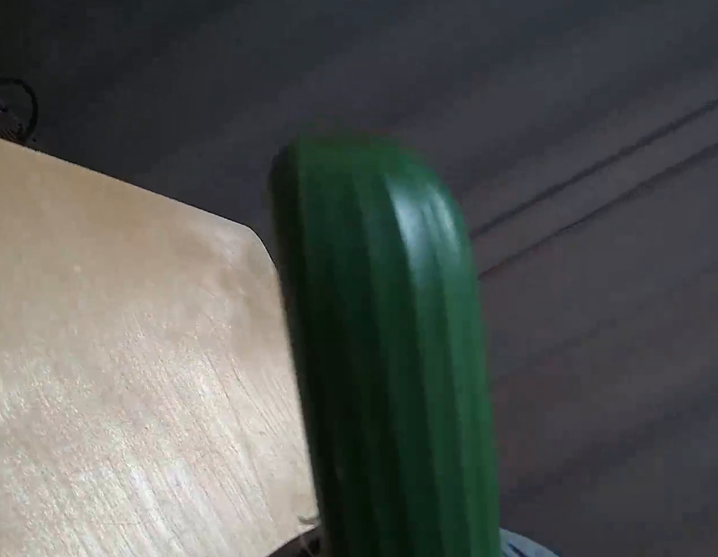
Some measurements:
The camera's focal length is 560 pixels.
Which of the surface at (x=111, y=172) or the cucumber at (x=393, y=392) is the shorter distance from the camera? cucumber at (x=393, y=392)
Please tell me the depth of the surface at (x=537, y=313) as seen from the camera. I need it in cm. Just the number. 108.3
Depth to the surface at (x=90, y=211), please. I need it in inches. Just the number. 11.9
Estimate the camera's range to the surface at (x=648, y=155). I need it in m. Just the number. 1.054
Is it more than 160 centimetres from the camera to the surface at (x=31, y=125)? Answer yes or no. No.
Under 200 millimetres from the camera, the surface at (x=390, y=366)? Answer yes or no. Yes.
